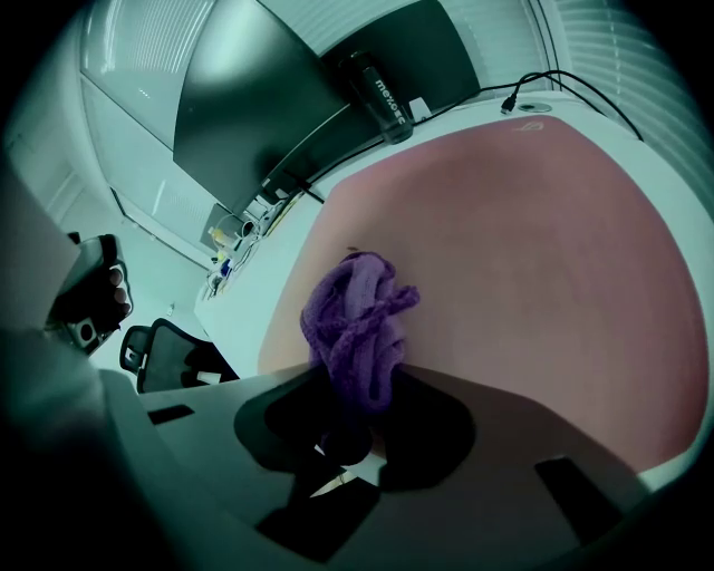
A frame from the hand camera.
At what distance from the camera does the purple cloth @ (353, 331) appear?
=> around 85mm
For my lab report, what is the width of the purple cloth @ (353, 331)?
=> around 63mm
